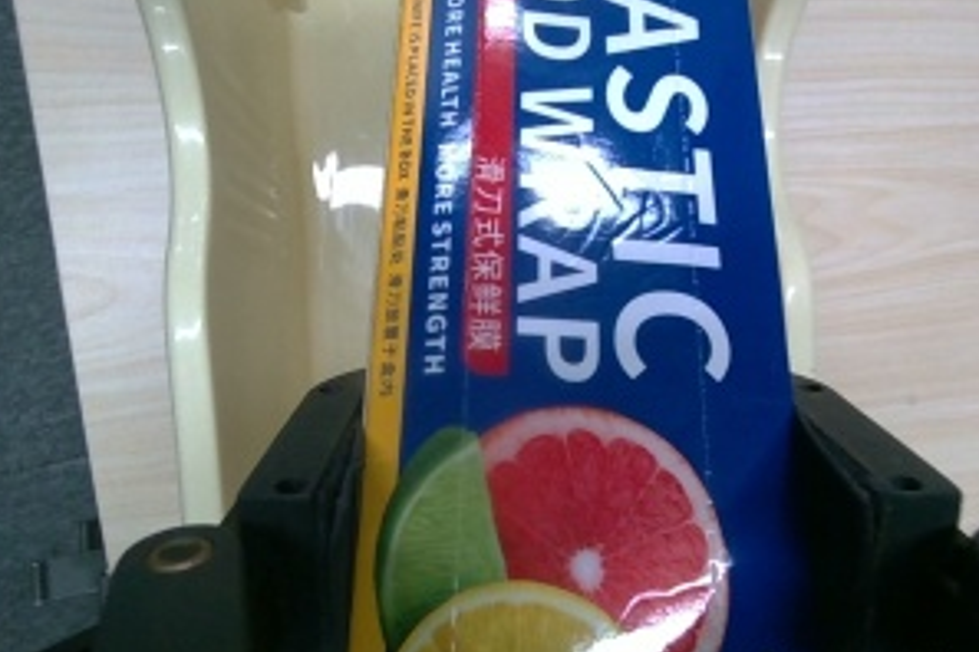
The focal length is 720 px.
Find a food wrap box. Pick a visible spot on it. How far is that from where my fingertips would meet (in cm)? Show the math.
Where the fingertips would meet: at (552, 423), depth ≈ 11.4 cm
Food wrap box: at (581, 607), depth ≈ 7.7 cm
Ahead = object depth − fingertip depth = 7.7 − 11.4 = -3.7 cm
Right of the fingertips ≈ 0.0 cm
Down from the fingertips ≈ 1.8 cm
Straight-line distance = √(ahead² + right² + down²) = √((-3.7)² + 0.0² + 1.8²) = 4.1 cm
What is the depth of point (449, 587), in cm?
7.8
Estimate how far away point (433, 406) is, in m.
0.085
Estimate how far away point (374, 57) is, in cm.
32.3
